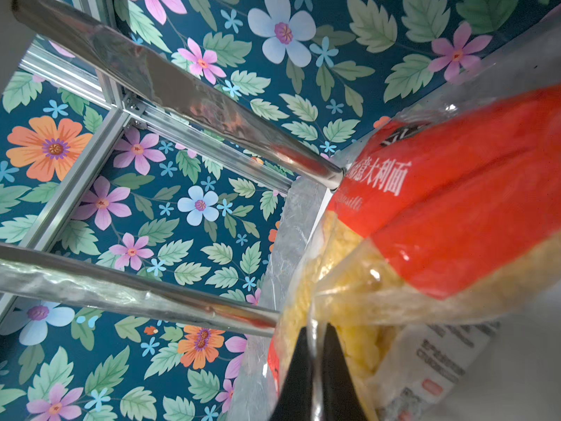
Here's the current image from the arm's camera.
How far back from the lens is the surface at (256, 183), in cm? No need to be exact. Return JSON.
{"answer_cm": 66}
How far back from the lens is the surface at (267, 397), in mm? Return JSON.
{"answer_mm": 364}
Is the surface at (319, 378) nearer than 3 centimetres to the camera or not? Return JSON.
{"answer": false}
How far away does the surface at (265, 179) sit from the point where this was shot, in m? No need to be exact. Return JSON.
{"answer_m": 0.65}
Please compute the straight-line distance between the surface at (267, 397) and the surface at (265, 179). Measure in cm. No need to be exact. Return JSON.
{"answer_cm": 45}
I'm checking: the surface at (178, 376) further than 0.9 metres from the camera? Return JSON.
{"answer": false}
